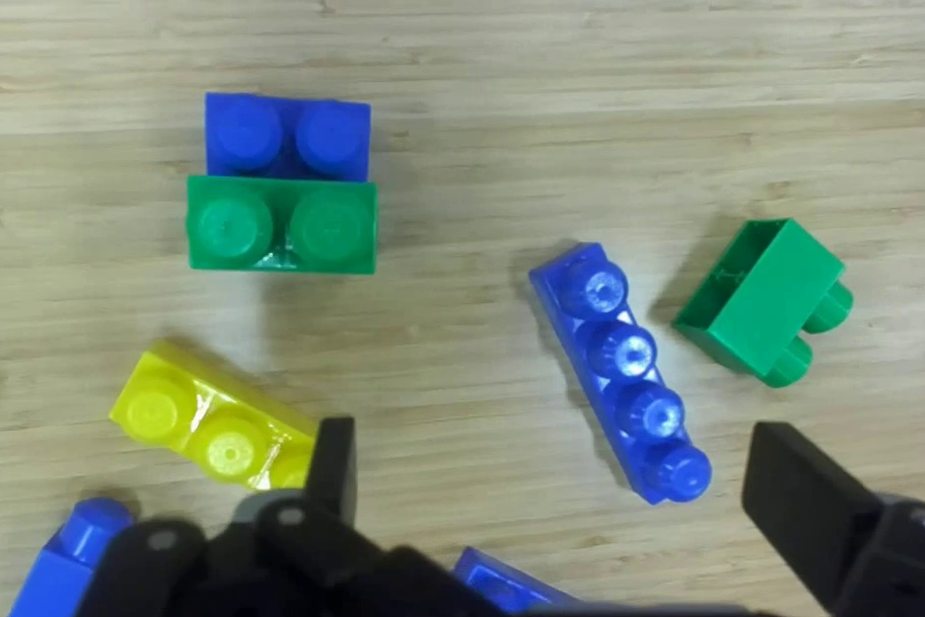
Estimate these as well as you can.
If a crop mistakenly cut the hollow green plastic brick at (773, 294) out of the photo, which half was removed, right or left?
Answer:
Right.
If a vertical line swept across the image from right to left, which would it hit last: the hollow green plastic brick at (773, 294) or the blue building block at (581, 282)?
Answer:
The blue building block.
